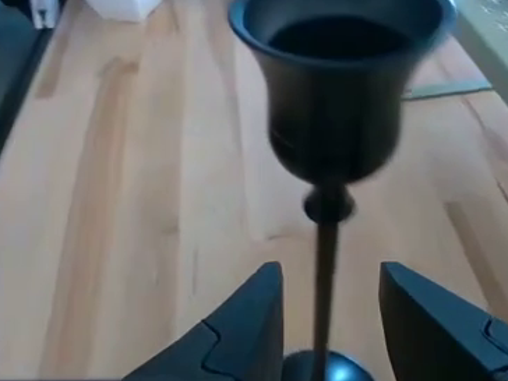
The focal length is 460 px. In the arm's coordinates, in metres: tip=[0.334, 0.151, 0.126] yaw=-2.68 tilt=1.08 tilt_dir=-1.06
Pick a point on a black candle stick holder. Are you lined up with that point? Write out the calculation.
Black candle stick holder: pixel (338, 24)
Going straight down, the gripper lands at: (342, 288)
Offset right in the image ≈ 0.001 m
Offset up in the image ≈ 0.026 m
Image right, in the arm's axes = (cos(yaw), sin(yaw)) = (cos(-2.68), sin(-2.68)) = (-0.895, -0.445)
Image up, in the arm's axes = (-sin(yaw), cos(yaw)) = (0.445, -0.895)
Move = offset right × image right + offset up × image up = 0.001 × (-0.895, -0.445) + 0.026 × (0.445, -0.895) = (0.011, -0.024) m
Target = tip + move = (0.334, 0.151) + (0.011, -0.024) = (0.345, 0.127) m
Distance to move = √(0.011² + (-0.024)²) = 0.026 m
Lined up (within 0.02 m)? 0.026 ≥ 0.02, so no
